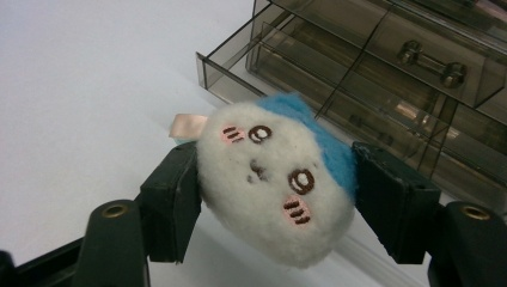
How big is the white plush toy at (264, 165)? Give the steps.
Real span: about 5.1 cm
Endpoints: (213, 115), (338, 237)
Span in pixels = sqrt((338 - 213)^2 + (237 - 115)^2) = 175 px
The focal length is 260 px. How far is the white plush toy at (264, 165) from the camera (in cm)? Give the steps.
Distance = focal length * real span / span in pixels = 260 * 5.1 / 175 = 7.6 cm
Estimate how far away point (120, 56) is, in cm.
22.8
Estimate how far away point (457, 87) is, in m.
0.143
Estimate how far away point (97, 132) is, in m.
0.188
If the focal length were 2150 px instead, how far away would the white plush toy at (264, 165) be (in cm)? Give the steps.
Distance = focal length * real span / span in pixels = 2150 * 5.1 / 175 = 62.7 cm
